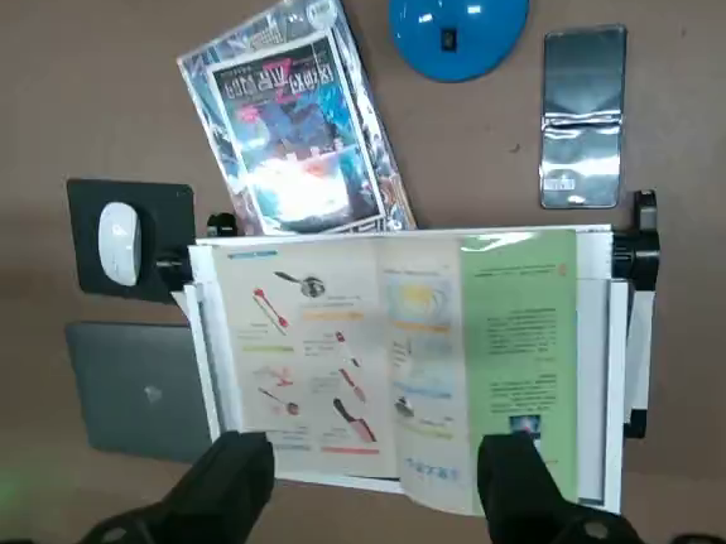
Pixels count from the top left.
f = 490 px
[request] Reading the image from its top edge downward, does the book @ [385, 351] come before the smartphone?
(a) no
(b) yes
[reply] a
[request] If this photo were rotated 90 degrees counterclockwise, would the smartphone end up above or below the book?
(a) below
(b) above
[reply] b
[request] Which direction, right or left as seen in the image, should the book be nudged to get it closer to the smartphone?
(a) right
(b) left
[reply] a
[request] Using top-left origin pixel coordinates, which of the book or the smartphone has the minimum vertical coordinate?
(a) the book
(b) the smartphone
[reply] b
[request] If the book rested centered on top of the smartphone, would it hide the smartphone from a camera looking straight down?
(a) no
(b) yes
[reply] b
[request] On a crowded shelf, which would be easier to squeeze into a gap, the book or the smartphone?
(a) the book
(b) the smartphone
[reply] b
